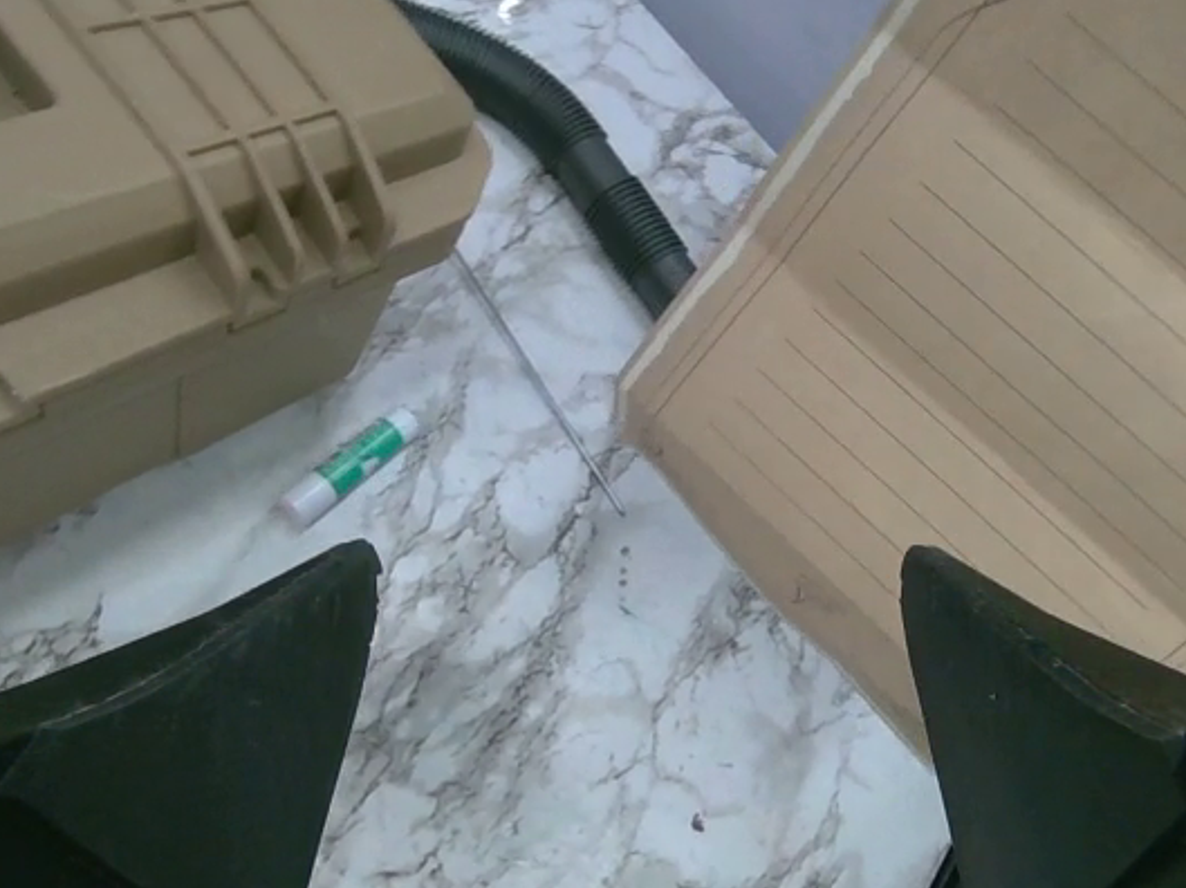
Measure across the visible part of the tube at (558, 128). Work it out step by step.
Physical size ≈ 4.6 cm
Edge pixels: (531, 151), (583, 108)
Size in pixels = √((583 - 531)² + (151 - 108)²) = 67 px
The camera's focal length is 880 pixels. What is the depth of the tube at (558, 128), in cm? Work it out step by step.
Depth = focal length × physical size / size in pixels = 880 × 4.6 / 67 = 60.4 cm
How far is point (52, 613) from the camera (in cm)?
37.7
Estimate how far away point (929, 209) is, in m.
0.219
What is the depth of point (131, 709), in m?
0.081
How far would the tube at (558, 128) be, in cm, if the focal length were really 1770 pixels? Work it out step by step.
Depth = focal length × physical size / size in pixels = 1770 × 4.6 / 67 = 121.5 cm
